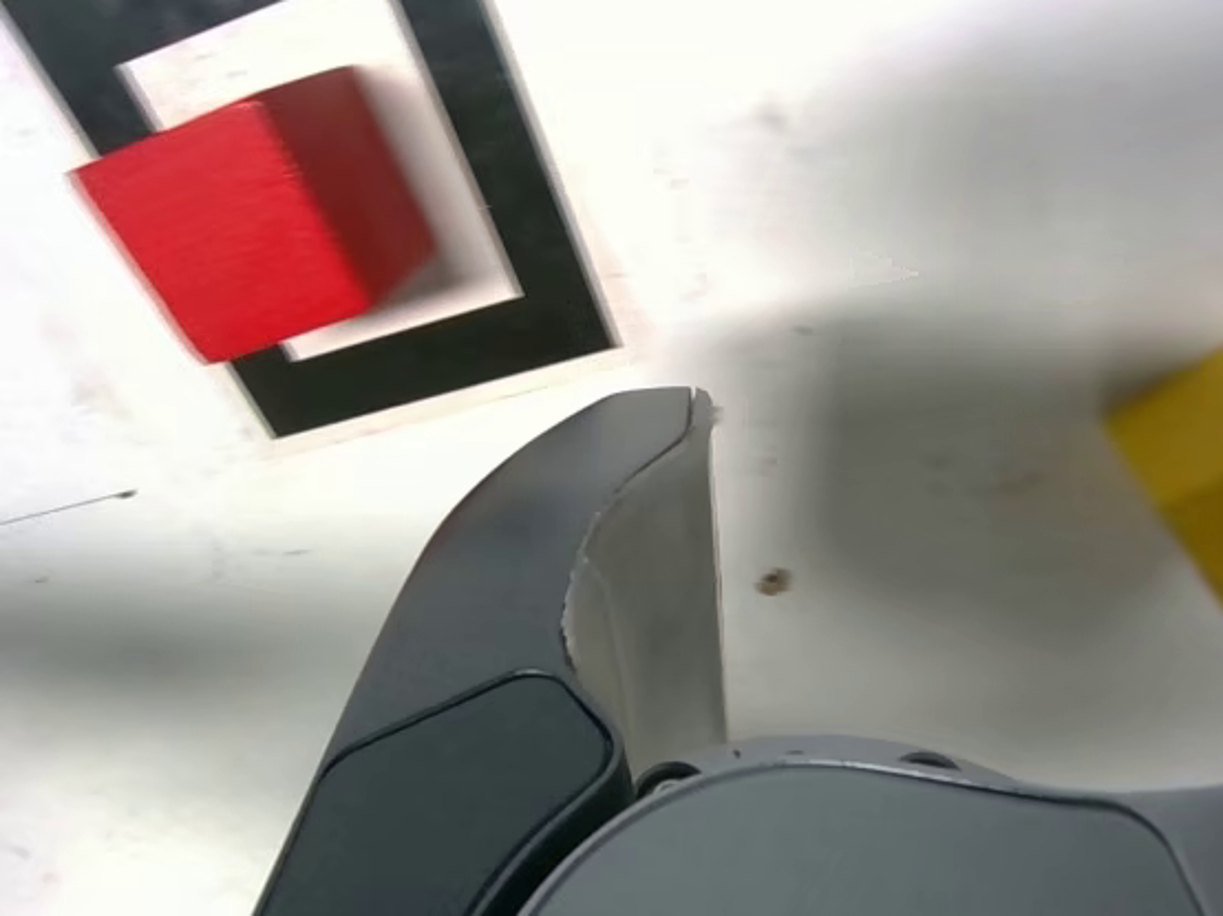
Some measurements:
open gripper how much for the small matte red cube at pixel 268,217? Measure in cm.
5.3

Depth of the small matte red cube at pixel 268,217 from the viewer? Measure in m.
0.152

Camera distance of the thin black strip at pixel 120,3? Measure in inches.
6.8

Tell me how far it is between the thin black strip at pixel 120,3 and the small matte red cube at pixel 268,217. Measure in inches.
2.6

